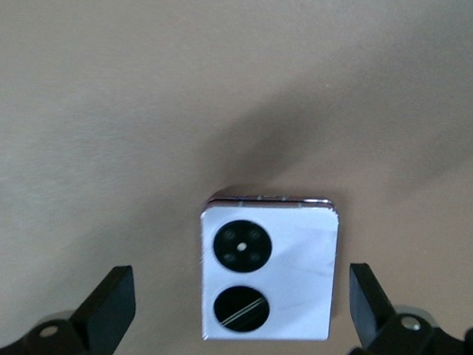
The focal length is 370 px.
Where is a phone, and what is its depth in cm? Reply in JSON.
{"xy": [269, 245], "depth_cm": 19.3}
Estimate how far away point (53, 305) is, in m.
0.220
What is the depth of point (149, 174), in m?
0.203
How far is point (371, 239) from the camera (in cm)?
21.5
